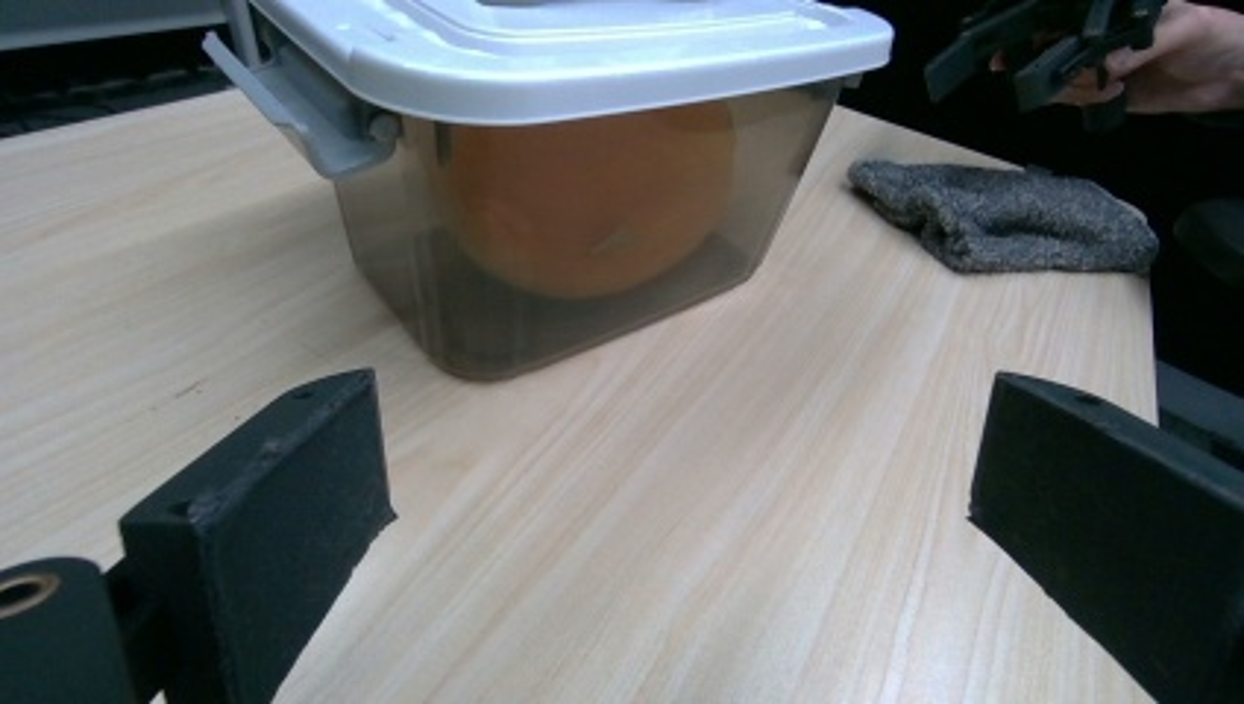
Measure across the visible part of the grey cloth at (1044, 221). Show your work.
Real size ≈ 18.6 cm
Endpoints: (885, 215), (1149, 226)
Size in pixels = √((1149 - 885)² + (226 - 215)²) = 264 px
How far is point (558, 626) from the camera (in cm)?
19.3
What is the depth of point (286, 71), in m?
0.221
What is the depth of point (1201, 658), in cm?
6.2
